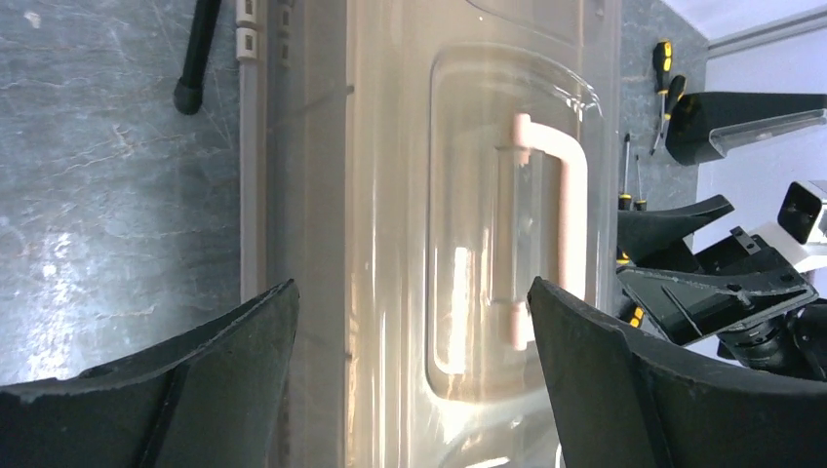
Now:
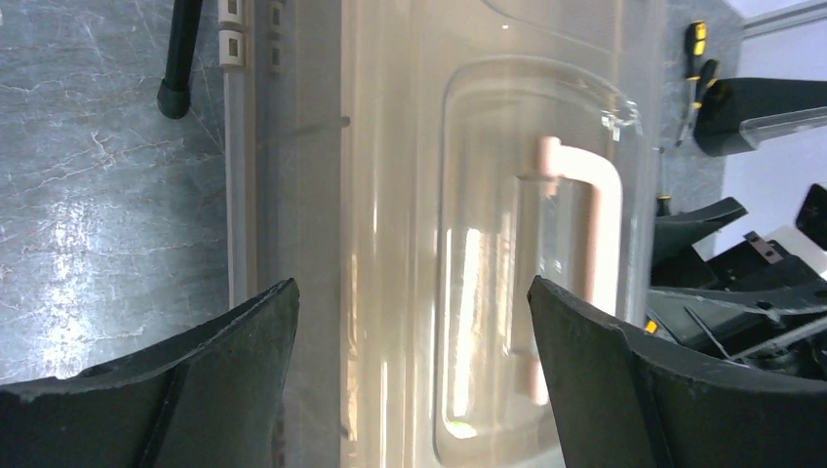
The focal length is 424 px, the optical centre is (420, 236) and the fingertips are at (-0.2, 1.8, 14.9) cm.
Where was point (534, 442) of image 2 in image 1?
[521, 382]
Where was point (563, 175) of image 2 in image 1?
[534, 147]
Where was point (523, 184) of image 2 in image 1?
[500, 154]
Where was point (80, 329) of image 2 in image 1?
[96, 305]
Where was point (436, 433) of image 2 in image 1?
[429, 370]
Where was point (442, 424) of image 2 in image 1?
[433, 363]
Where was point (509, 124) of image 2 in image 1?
[488, 102]
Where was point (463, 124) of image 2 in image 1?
[446, 98]
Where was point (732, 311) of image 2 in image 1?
[705, 292]
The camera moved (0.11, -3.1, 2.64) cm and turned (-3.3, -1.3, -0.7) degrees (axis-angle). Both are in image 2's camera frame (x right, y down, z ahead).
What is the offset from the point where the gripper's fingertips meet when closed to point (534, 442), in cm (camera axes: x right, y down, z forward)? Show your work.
Match in image 1: (521, 382)
Lens distortion: small
Corrected for the turn = (521, 382) rotated by (3.3, 1.3, 0.7) degrees = (528, 357)
Disparity in y = 357 - 442 = -85 px
Pixels from centre = 357 - 236 = 121 px
Depth = (focal length * move down - pixels from centre * move ahead) / disparity = (424 * (-3.1) - 121 * 2.64) / (-85) = (-1314.4 - 319.44) / (-85) = -1633.84 / (-85) = 19.2 cm
Right of the camera = (x - centre x) * depth / focal length = (534 - 420) * 19.2 / 424 = 5.2 cm
Down from the camera = (y - centre y) * depth / focal length = (442 - 236) * 19.2 / 424 = 9.3 cm
From the fingertips = (right, down, depth) - fingertips = (5.2, 9.3, 19.2) - (-0.2, 1.8, 14.9) = (5.4, 7.5, 4.3) cm
Between the fingers? no
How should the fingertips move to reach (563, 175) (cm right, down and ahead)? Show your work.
Match in image 1: (534, 147)
Lens distortion: small
Corrected for the turn = (534, 147) rotated by (3.3, 1.3, 0.7) degrees = (547, 122)
Disparity in y = 122 - 175 = -53 px
Pixels from centre = 122 - 236 = -114 px
Depth = (focal length * move down - pixels from centre * move ahead) / disparity = (424 * (-3.1) - (-114) * 2.64) / (-53) = (-1314.4 - (-300.96)) / (-53) = -1013.44 / (-53) = 19.1 cm
Right of the camera = (x - centre x) * depth / focal length = (563 - 420) * 19.1 / 424 = 6.4 cm
Down from the camera = (y - centre y) * depth / focal length = (175 - 236) * 19.1 / 424 = -2.7 cm
From the fingertips = (right, down, depth) - fingertips = (6.4, -2.7, 19.1) - (-0.2, 1.8, 14.9) = (6.6, -4.5, 4.2) cm
Between the fingers? no
